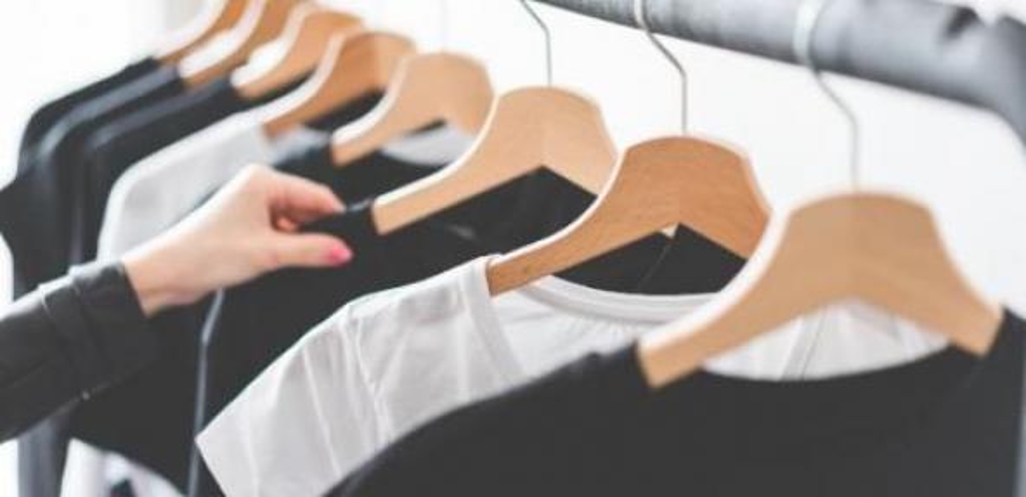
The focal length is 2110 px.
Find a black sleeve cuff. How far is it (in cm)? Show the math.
Pixel: (101, 326)
Opposite edges: (84, 267), (116, 380)
Size in pixels = √((116 − 84)² + (380 − 267)²) = 117 px
Real size ≈ 9.0 cm
Depth = focal length × real size / size in pixels = 2110 × 9.0 / 117 = 162.3 cm
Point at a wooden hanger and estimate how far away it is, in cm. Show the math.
Pixel: (831, 272)
Opposite edges: (643, 338), (948, 258)
Size in pixels = √((948 − 643)² + (338 − 258)²) = 315 px
Real size ≈ 18.8 cm
Depth = focal length × real size / size in pixels = 2110 × 18.8 / 315 = 125.9 cm
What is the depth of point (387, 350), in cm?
145.2
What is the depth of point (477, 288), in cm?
144.1
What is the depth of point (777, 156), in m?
1.820
